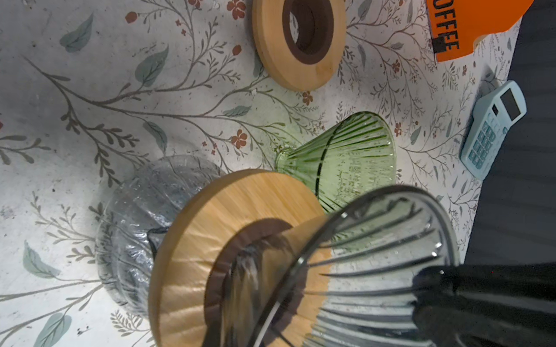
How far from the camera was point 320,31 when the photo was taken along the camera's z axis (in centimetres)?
26.3

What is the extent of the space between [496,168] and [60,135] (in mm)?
846

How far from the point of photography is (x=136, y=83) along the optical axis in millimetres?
182

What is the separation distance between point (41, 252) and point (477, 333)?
0.710ft

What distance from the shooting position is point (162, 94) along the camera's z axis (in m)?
0.195

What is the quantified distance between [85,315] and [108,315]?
0.015 meters

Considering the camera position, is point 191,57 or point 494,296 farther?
point 191,57

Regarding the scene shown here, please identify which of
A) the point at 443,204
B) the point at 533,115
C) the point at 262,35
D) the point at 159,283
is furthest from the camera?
the point at 533,115

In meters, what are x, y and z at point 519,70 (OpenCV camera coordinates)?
(0.524, -0.216, 0.748)

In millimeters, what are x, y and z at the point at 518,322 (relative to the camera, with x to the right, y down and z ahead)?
(76, 45, 109)

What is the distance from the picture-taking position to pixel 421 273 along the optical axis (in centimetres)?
13.2

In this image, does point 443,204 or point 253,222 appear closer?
point 253,222

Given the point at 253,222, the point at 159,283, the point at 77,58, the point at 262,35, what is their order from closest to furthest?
the point at 159,283
the point at 253,222
the point at 77,58
the point at 262,35

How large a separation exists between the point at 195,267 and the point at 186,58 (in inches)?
5.82

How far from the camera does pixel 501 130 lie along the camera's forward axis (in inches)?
24.60

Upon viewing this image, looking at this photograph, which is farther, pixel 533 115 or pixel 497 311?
pixel 533 115

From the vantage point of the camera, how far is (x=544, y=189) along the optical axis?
0.688 meters

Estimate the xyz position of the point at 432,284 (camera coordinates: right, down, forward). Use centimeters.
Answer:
(6.1, 4.2, 13.1)

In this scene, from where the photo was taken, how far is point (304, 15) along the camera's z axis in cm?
26.3

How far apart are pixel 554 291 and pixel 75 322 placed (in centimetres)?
24.3

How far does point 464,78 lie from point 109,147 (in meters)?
0.564

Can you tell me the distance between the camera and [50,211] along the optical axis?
158 mm

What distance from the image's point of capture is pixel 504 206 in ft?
2.382
